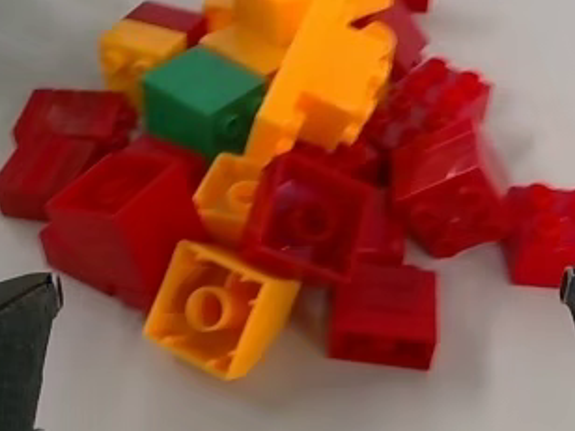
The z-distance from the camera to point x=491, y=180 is 0.222 m.
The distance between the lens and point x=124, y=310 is 0.224 m.
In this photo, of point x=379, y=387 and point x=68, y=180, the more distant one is point x=68, y=180.
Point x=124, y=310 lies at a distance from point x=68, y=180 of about 0.049 m.
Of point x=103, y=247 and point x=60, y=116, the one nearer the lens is point x=103, y=247.
